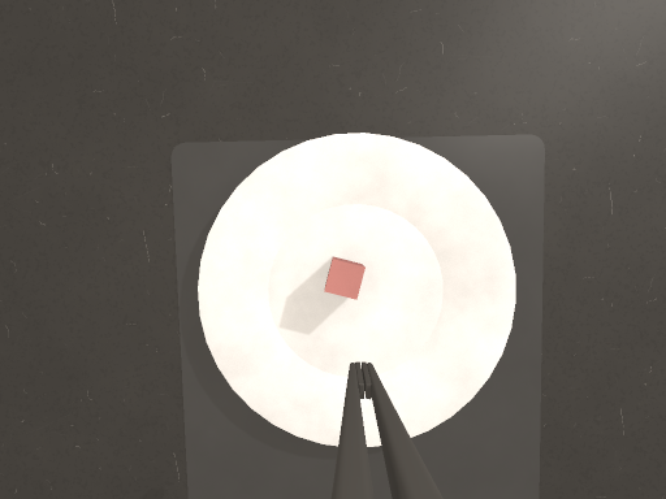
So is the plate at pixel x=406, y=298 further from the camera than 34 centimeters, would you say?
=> No
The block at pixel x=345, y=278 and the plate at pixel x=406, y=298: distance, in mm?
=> The distance is about 63 millimeters.
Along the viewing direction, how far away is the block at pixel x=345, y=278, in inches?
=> 8 inches or so.
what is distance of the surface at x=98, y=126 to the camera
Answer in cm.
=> Estimated at 22 centimeters.
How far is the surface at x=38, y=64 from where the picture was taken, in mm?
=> About 216 millimeters.
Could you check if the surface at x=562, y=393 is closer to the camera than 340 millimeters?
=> Yes
